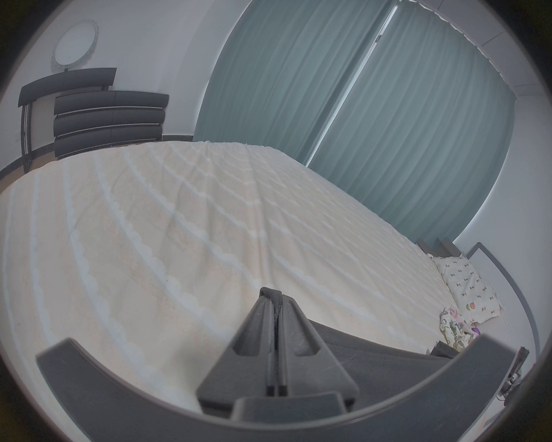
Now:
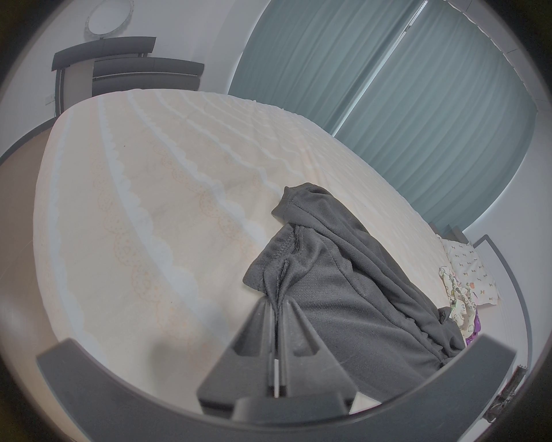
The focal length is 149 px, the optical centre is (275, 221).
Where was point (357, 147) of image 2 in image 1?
[334, 173]
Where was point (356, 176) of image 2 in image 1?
[338, 237]
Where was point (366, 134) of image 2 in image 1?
[343, 157]
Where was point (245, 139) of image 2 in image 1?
[144, 263]
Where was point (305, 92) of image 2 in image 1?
[275, 118]
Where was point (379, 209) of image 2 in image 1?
[372, 293]
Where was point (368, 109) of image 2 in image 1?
[343, 130]
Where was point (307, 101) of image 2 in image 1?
[277, 128]
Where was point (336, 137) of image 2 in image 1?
[312, 164]
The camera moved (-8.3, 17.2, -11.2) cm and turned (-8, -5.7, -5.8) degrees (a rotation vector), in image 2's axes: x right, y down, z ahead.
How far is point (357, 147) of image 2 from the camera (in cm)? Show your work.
Same point in image 1: (334, 173)
Lens distortion: too large to triangulate
Depth by eye ≈ 125.9 cm
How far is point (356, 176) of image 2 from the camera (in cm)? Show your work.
Same point in image 1: (338, 237)
Lens distortion: too large to triangulate
Depth by eye ≈ 48.3 cm
